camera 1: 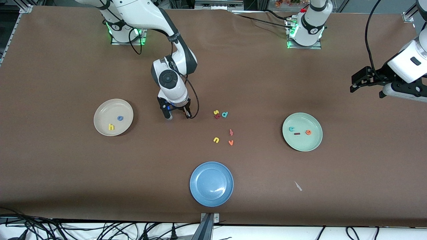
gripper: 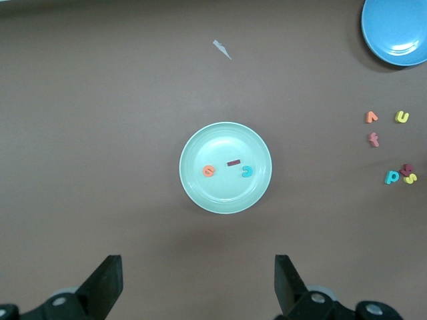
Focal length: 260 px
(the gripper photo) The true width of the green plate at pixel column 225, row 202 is 19.8 centimeters.
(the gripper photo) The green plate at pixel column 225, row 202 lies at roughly 57.4 centimeters from the camera.
